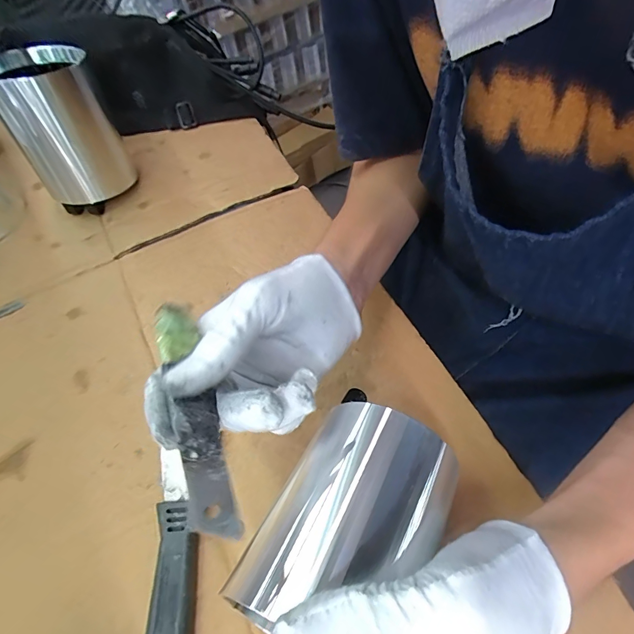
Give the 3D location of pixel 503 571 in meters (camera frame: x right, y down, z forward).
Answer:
(0.075, 0.102, 0.143)

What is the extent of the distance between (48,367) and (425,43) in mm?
379

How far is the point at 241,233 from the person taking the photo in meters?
0.395

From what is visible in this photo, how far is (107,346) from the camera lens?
1.122 feet

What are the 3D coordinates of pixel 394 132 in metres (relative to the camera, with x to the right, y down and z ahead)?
(0.070, -0.161, 0.347)

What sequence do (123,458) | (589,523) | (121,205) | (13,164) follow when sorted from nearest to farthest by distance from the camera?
1. (589,523)
2. (123,458)
3. (121,205)
4. (13,164)

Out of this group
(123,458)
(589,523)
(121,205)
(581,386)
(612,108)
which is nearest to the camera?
(589,523)

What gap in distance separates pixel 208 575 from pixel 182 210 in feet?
1.109

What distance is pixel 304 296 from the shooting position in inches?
8.58

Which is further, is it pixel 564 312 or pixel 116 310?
pixel 116 310

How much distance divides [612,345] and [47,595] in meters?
0.466

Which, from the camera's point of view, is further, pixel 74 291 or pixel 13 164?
pixel 13 164

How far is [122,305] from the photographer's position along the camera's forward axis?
1.200ft

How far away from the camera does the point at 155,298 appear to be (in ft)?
1.200

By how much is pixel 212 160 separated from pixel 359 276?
285 millimetres

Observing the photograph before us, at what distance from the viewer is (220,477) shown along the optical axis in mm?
156

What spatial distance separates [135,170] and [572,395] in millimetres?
509

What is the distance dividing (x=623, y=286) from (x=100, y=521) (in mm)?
373

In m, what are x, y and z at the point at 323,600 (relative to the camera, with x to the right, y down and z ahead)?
(0.002, 0.101, 0.130)

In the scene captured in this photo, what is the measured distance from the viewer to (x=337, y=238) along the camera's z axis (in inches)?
11.35

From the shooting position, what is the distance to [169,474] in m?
0.270

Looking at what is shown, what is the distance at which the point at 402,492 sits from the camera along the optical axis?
0.190 metres
